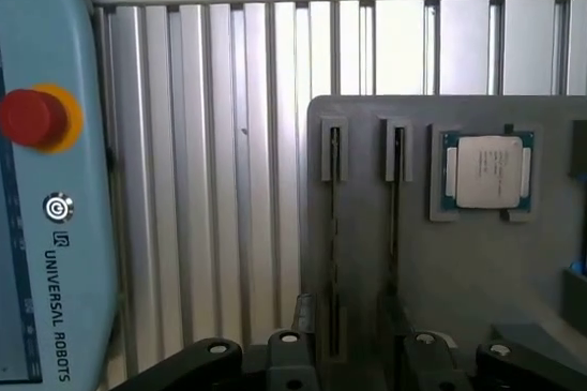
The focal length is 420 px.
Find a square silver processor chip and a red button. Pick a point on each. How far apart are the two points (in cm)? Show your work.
Square silver processor chip: at (490, 175), depth: about 24.5 cm
Red button: at (32, 116), depth: about 20.8 cm
Difference in the image plane: about 24.5 cm
Depth difference = 24.5 - 20.8 = 3.7 cm
Distance = sqrt(difference in the image plane^2 + depth difference^2) = sqrt(24.5^2 + 3.7^2) = 24.8 cm
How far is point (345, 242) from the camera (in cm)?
26.5
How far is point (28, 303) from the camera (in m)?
0.245
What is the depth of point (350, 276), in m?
0.266
